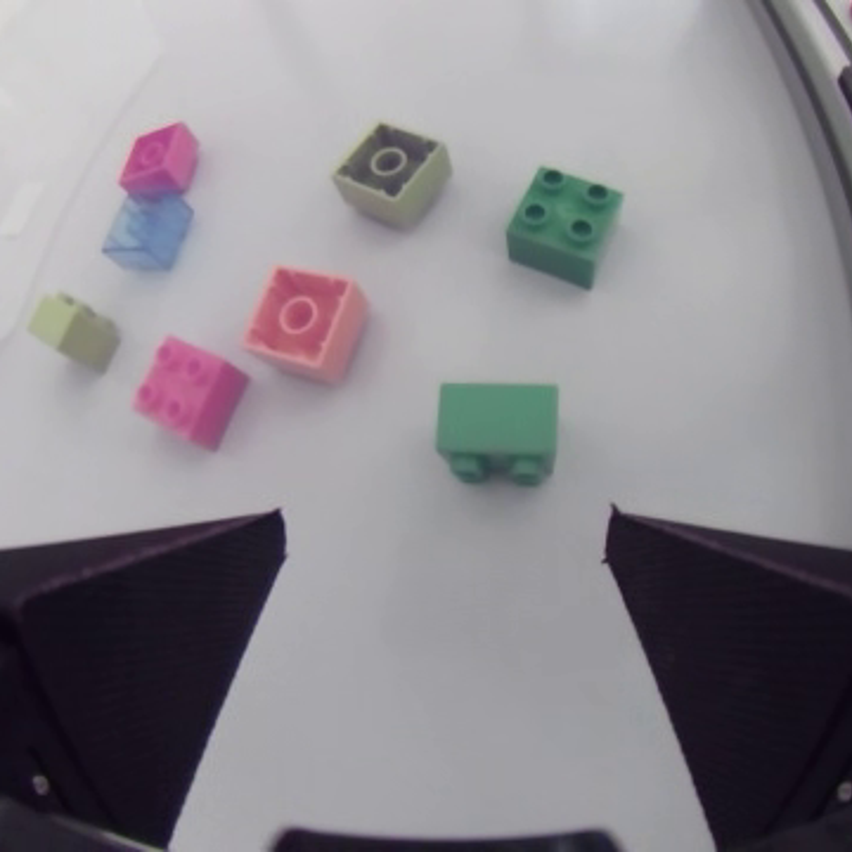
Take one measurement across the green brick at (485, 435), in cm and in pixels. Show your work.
Real size ~ 3.1 cm
Endpoints: (436, 435), (554, 435)
Size in pixels = 554 - 436 = 118 px
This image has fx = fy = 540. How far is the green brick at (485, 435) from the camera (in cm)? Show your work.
Distance from the camera = focal length * real size / size in pixels = 540 * 3.1 / 118 = 14.2 cm
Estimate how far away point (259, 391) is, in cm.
18.9
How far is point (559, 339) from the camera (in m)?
0.18
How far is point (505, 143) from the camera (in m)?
0.20
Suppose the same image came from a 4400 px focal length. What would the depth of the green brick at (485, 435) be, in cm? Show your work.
Distance from the camera = focal length * real size / size in pixels = 4400 * 3.1 / 118 = 115.6 cm
